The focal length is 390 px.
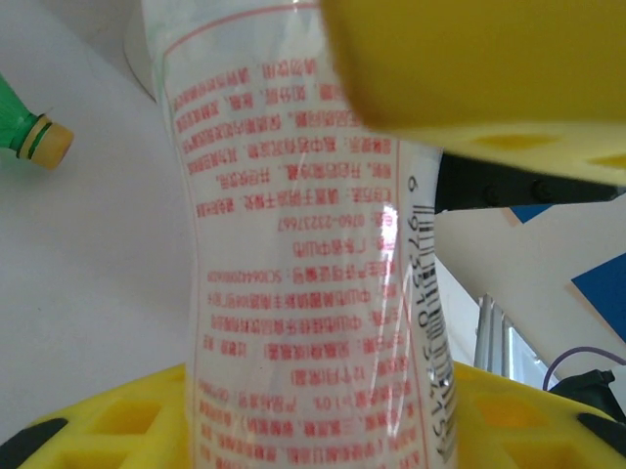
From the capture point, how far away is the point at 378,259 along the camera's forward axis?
0.057 meters

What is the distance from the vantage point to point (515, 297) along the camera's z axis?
0.683m

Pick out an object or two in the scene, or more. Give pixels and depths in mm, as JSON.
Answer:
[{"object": "bottle", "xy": [293, 244], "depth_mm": 56}]

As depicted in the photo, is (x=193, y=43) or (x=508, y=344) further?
(x=508, y=344)

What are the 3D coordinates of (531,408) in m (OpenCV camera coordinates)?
(0.038, 0.031, 0.067)

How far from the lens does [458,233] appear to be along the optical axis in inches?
26.97

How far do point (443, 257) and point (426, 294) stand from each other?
2.249 feet

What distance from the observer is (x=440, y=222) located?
0.692 meters

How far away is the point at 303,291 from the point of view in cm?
5.6

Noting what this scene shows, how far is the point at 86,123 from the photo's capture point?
316 millimetres

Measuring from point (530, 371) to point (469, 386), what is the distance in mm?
673

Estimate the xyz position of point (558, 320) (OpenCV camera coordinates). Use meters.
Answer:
(0.428, 0.152, 0.667)

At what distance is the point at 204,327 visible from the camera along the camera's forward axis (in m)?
0.063

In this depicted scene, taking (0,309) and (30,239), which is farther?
(30,239)

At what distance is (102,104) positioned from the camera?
0.340m

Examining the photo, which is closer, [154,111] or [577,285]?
[154,111]

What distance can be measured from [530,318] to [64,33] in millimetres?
783

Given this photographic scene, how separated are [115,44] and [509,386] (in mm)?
470
